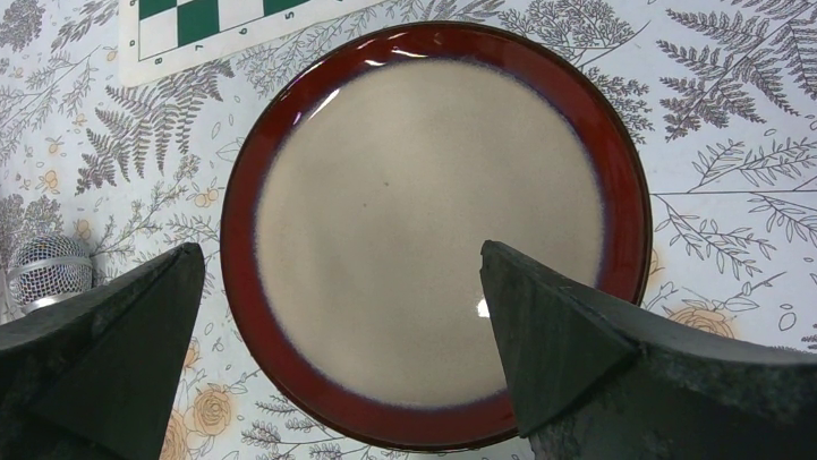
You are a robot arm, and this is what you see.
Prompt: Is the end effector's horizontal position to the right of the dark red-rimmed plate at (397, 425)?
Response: no

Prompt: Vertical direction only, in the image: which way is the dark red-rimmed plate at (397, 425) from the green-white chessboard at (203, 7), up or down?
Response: down

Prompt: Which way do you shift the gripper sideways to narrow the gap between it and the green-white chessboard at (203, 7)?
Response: left

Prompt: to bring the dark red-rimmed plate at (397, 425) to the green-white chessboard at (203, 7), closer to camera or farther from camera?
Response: farther

